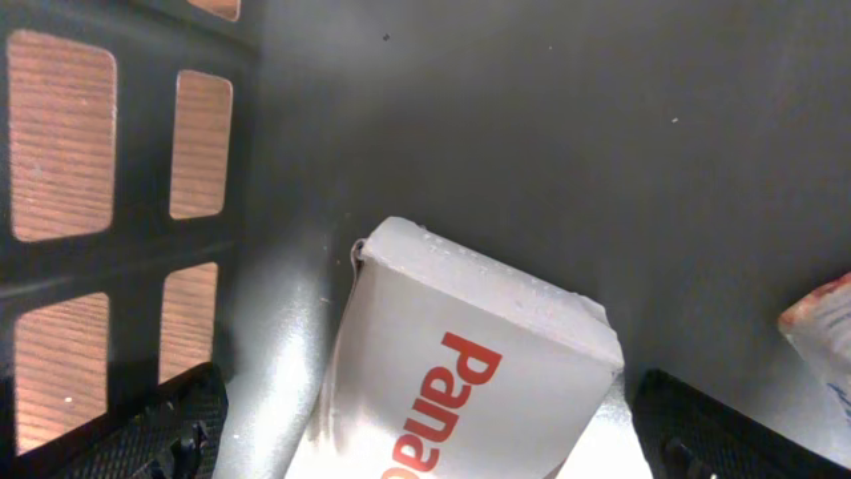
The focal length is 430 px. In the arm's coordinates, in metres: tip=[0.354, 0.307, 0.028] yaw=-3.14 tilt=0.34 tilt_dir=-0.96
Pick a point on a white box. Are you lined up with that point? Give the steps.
White box: pixel (447, 310)
Where the gripper would land: (423, 392)
Offset right in the image ≈ 0.007 m
Offset up in the image ≈ 0.025 m
Image right, in the arm's axes = (cos(yaw), sin(yaw)) = (cos(-3.14), sin(-3.14)) = (-1.000, -0.002)
Image up, in the arm's axes = (-sin(yaw), cos(yaw)) = (0.002, -1.000)
Move = offset right · image right + offset up · image up = 0.007 · (-1.000, -0.002) + 0.025 · (0.002, -1.000) = (-0.007, -0.025) m
Goal = tip + move = (0.354, 0.307) + (-0.007, -0.025) = (0.347, 0.282) m
Length of the move = √((-0.007)² + (-0.025)²) = 0.026 m
Lined up (within 0.02 m)? 0.026 ≥ 0.02, so no
